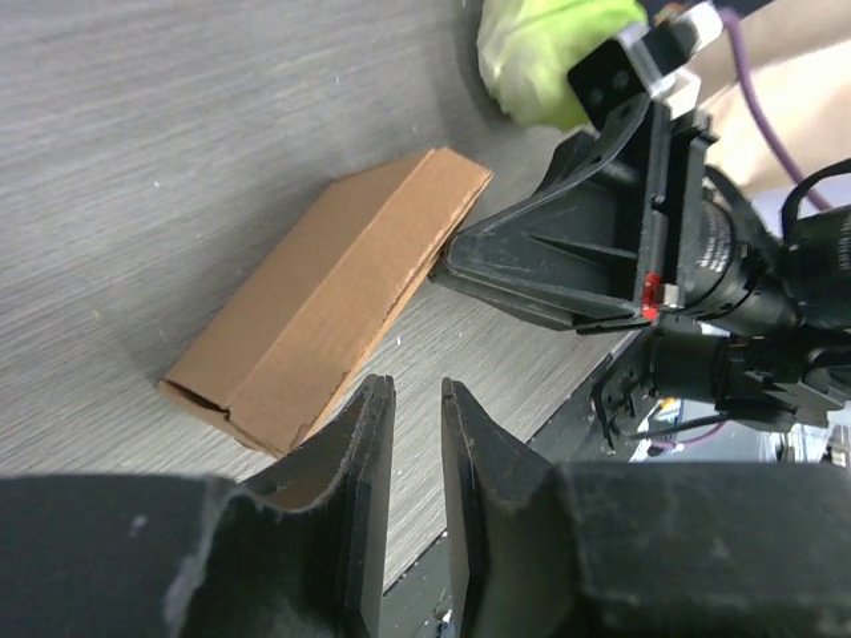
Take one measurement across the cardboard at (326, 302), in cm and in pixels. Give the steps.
Real size ≈ 13.5 cm
Edges: (220, 428), (454, 152)
Apparent size = sqrt((454 - 220)^2 + (428 - 152)^2) = 362 px
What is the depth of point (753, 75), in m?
0.351
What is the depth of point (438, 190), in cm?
20.3
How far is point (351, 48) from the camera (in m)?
0.268
